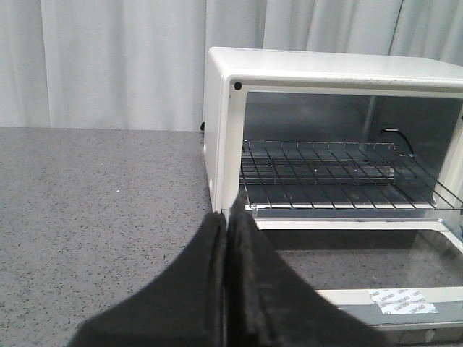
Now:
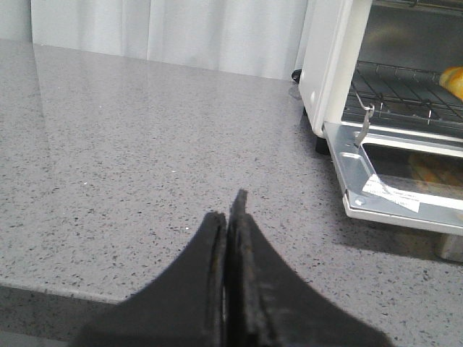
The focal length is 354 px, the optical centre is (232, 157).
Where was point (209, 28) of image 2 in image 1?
[112, 90]
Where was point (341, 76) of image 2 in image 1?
[228, 171]
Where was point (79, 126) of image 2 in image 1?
out of view
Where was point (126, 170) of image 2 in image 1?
[31, 304]
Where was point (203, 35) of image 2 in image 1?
[107, 97]
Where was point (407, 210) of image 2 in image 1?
hidden
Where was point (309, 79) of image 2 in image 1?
[208, 156]
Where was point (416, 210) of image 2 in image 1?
hidden
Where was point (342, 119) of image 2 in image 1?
hidden
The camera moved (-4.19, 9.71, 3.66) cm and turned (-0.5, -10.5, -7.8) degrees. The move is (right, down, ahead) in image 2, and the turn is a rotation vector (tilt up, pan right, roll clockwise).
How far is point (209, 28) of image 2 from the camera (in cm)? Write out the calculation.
Match in image 1: (112, 90)
Lens distortion: small
Without the rotation = (112, 90) rotated by (0.5, 10.5, 7.8) degrees = (190, 79)
Parallax in y = 79 − 28 = 51 px
Pixels from centre = 79 − 157 = -78 px
Depth = (focal length × move down − pixels from centre × move ahead) ÷ parallax = (354 × 9.71 − (-78) × 3.66) ÷ 51 = (3437.34 − (-285.48)) ÷ 51 = 3722.82 ÷ 51 = 73.0 cm
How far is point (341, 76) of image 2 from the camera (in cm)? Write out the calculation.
Match in image 1: (228, 171)
Lens distortion: small
Without the rotation = (228, 171) rotated by (0.5, 10.5, 7.8) degrees = (292, 172)
Parallax in y = 172 − 76 = 96 px
Pixels from centre = 172 − 157 = 15 px
Depth = (focal length × move down − pixels from centre × move ahead) ÷ parallax = (354 × 9.71 − 15 × 3.66) ÷ 96 = (3437.34 − 54.9) ÷ 96 = 3382.44 ÷ 96 = 35.2 cm
